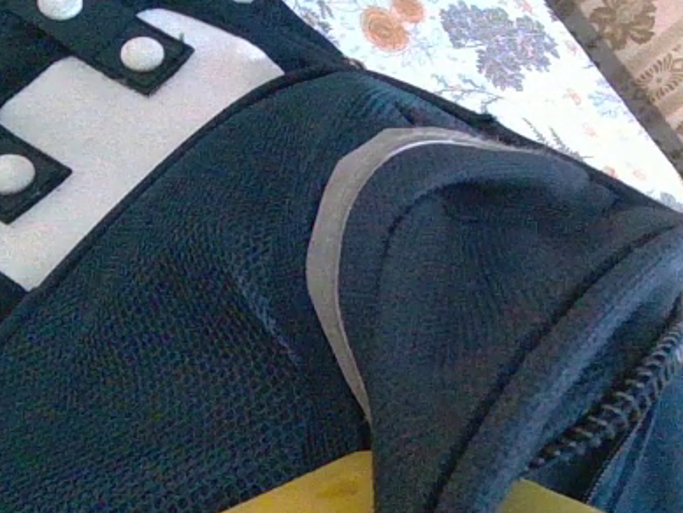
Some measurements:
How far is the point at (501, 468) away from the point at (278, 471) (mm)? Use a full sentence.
From the point at (501, 468) to the point at (278, 471) it is 77 millimeters.

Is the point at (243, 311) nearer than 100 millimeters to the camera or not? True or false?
False

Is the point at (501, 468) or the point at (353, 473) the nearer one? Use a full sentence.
In this photo, of the point at (501, 468) and the point at (353, 473), the one closer to the camera is the point at (501, 468).

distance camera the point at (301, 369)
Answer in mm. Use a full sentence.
The depth of the point at (301, 369) is 137 millimeters.

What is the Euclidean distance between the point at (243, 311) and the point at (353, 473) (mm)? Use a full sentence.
In the real scene, the point at (243, 311) and the point at (353, 473) are separated by 64 millimeters, point to point.

